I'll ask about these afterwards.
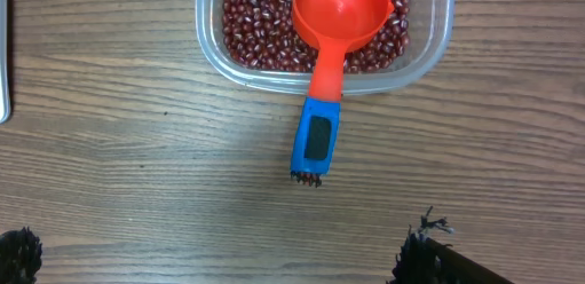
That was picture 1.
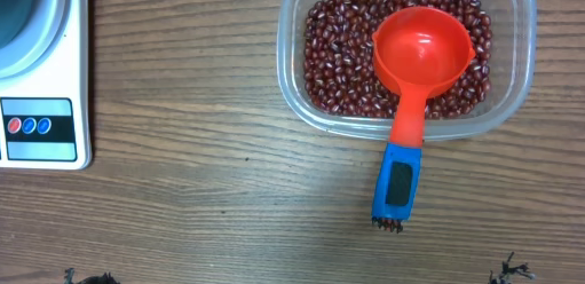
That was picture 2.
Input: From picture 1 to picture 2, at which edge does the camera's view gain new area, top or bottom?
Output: Top
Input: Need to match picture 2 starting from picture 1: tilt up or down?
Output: Up
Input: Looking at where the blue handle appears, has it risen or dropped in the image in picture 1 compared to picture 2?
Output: Risen
